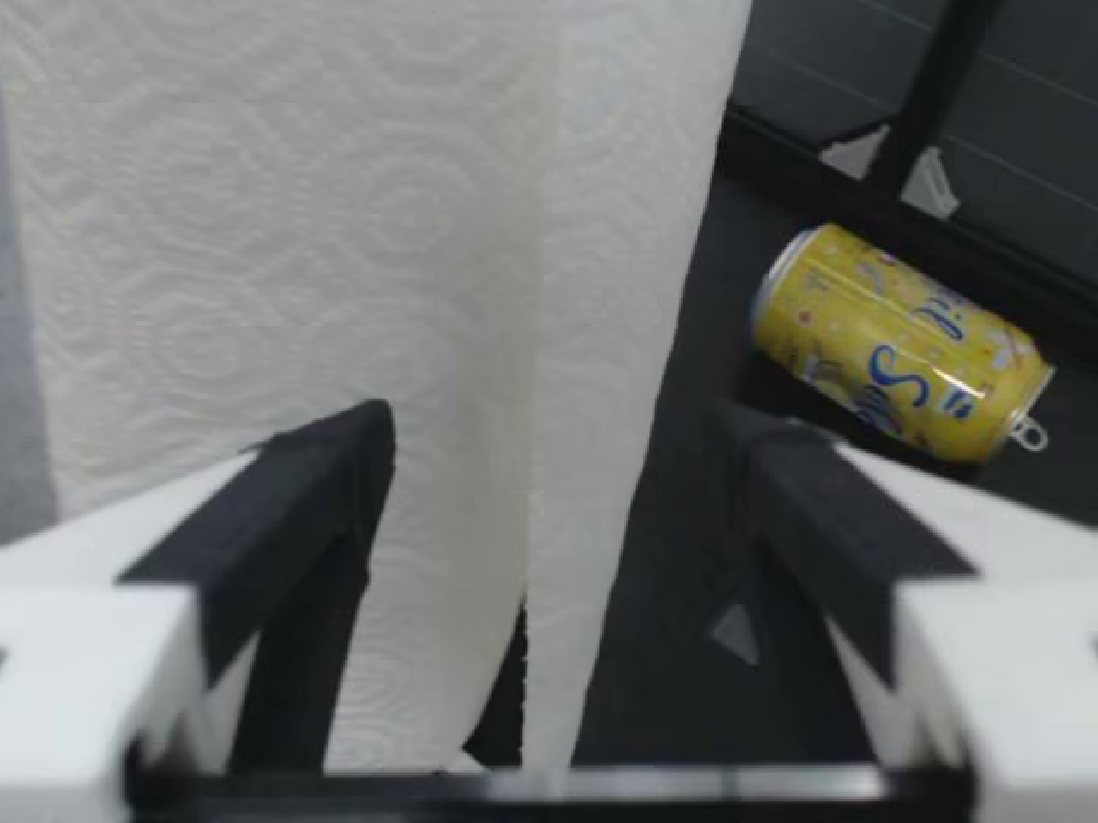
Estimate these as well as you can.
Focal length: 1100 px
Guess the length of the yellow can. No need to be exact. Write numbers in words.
fourteen centimetres
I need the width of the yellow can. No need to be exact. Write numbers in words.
six centimetres
